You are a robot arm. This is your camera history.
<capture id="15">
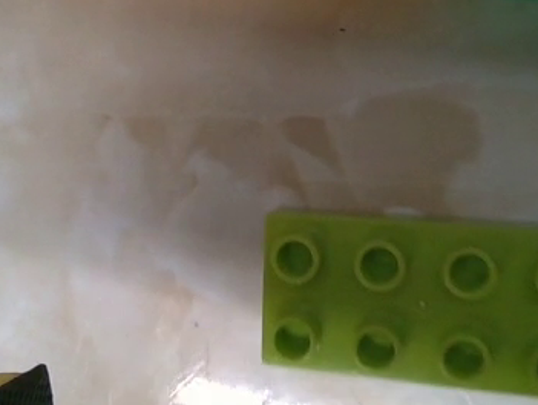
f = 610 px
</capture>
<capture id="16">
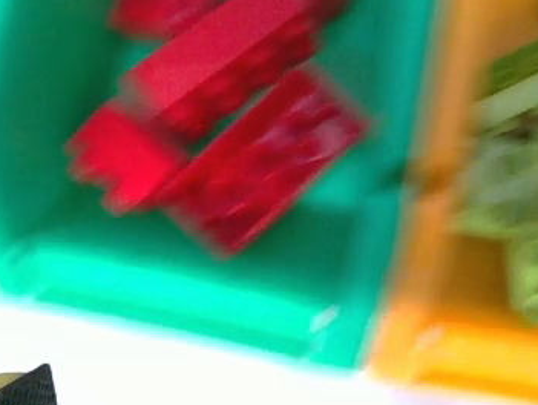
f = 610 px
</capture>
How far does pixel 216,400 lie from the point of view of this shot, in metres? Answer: 0.222 m.
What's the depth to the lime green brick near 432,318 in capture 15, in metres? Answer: 0.116 m.
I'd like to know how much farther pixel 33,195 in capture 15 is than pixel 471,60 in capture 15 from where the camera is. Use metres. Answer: 0.033 m.
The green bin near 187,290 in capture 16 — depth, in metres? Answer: 0.183 m.
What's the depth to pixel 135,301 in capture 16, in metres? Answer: 0.190 m.
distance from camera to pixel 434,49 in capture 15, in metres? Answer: 0.116 m.
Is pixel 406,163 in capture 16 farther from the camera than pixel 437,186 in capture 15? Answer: Yes.
